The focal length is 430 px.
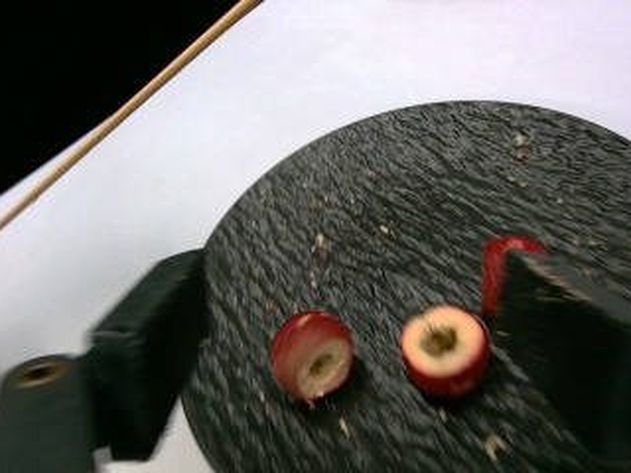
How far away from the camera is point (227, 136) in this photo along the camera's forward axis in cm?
34.0

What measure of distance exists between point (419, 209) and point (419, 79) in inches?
5.14

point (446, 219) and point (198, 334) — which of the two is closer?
point (198, 334)

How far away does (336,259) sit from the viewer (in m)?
0.21

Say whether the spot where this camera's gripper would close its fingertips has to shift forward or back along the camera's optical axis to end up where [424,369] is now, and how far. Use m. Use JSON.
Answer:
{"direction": "forward", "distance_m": 0.029}

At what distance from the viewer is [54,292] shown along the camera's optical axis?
295 mm

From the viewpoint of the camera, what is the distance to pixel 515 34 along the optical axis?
0.28m

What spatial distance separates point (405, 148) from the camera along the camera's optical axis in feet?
0.75

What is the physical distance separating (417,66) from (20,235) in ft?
1.16

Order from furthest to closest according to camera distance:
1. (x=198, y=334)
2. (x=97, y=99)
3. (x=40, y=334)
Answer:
(x=97, y=99) > (x=40, y=334) > (x=198, y=334)

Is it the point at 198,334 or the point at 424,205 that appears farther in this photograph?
the point at 424,205

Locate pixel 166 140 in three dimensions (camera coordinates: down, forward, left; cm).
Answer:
(-8.4, 37.5, 13.0)

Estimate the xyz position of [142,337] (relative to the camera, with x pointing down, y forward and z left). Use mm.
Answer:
(15, 65, 26)

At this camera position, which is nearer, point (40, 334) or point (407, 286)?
point (407, 286)

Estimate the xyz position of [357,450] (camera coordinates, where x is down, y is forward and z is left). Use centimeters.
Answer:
(7.3, 14.6, -1.5)

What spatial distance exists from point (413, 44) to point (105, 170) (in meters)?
0.28

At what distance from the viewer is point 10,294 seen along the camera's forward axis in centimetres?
31.4

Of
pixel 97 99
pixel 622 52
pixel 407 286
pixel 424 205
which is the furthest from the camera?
pixel 97 99

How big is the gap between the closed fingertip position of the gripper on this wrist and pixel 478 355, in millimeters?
61

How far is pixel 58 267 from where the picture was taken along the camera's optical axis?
315 mm

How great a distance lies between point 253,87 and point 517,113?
0.24 metres

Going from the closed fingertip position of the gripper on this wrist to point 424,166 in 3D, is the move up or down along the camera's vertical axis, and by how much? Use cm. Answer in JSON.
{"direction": "up", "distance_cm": 4.2}

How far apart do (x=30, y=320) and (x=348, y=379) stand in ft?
0.77

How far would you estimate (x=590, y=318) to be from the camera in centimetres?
6.9

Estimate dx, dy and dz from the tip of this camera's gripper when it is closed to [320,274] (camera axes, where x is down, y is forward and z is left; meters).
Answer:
(0.012, 0.092, 0.006)

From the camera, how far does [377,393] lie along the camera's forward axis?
0.16 m

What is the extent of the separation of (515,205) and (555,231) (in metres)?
0.02
